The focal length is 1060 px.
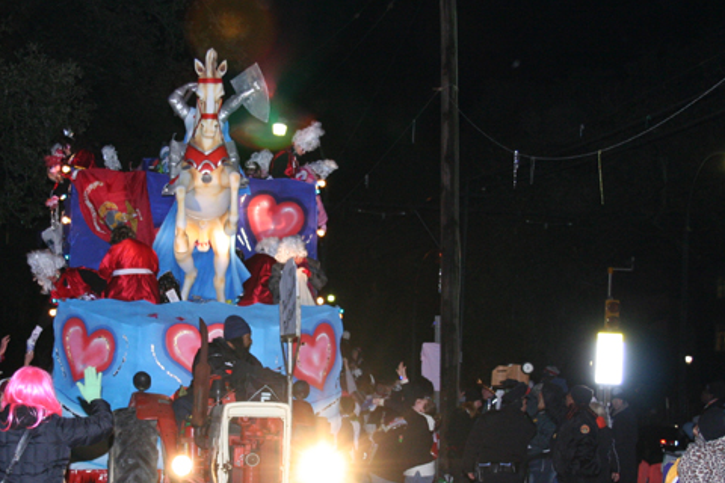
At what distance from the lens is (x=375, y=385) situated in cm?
1755

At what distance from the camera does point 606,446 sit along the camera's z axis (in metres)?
11.6

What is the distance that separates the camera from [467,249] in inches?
1579

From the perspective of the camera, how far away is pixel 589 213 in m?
35.6

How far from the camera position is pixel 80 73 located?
17.1 meters

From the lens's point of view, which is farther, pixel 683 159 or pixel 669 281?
pixel 669 281

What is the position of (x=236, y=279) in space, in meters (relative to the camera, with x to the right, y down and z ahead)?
(-1.62, 0.49, 13.51)

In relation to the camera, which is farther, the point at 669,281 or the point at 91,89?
the point at 669,281

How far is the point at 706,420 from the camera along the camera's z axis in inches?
275

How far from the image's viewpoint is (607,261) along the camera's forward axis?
36849 mm

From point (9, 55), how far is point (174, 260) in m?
7.51

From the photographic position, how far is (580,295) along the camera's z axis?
1532 inches

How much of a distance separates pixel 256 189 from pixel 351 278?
36202mm

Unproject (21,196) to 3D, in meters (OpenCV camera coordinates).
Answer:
(-5.89, -0.77, 18.07)

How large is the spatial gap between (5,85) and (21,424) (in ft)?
39.2

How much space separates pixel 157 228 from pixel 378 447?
471 cm

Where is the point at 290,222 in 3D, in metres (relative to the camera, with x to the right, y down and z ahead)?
(-0.96, -0.25, 14.06)

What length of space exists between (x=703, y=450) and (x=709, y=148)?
2721 cm

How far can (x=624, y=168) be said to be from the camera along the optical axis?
3572cm

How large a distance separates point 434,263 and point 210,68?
3379cm

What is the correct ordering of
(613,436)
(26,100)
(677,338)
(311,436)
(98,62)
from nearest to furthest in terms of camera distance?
(311,436) → (613,436) → (26,100) → (98,62) → (677,338)

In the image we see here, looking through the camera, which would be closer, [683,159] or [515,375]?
[515,375]

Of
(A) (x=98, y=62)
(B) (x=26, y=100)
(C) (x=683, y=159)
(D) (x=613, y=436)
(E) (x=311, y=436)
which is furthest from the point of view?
(C) (x=683, y=159)
